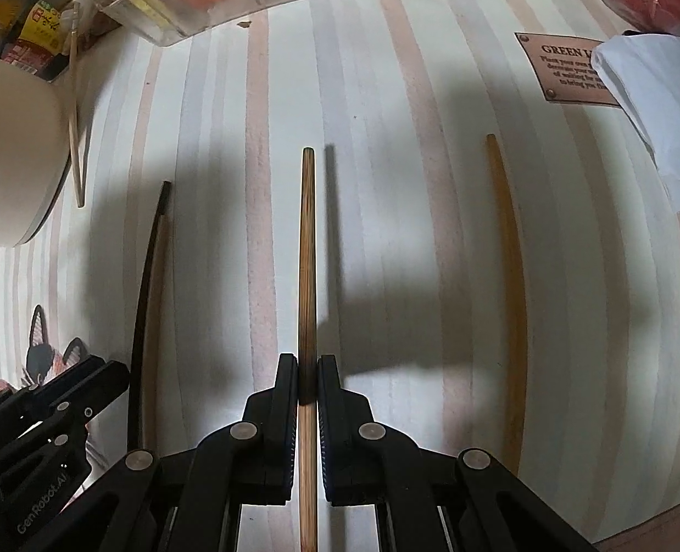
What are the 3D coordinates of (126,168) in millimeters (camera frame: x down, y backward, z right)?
(-67, -169, -129)

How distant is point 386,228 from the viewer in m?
0.136

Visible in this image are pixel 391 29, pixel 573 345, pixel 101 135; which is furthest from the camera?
pixel 101 135

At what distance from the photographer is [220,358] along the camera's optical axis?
145 mm

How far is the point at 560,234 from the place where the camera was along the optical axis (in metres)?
0.122

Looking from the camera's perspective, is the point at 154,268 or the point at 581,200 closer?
the point at 581,200

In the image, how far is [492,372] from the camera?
4.85 inches

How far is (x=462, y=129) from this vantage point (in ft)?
0.438

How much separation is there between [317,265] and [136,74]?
201 mm

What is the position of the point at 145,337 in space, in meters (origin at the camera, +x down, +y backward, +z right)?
(0.032, -0.152, -0.100)

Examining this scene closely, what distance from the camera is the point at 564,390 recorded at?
116mm

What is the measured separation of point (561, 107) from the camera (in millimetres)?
124

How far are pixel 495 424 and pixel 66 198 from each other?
0.297m

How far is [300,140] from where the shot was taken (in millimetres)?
147

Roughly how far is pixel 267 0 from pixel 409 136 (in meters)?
0.131

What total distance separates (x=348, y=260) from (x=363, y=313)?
0.074ft

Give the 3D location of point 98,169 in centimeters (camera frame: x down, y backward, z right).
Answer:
(-7.3, -17.5, -16.0)

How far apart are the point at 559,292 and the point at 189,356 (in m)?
0.171

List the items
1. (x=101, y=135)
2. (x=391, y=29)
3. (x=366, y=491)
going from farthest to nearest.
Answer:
(x=101, y=135) > (x=391, y=29) > (x=366, y=491)

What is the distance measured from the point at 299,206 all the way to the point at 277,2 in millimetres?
143

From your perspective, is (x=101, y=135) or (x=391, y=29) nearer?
(x=391, y=29)

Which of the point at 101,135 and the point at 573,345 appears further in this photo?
the point at 101,135

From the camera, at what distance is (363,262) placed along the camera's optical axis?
13.6 centimetres
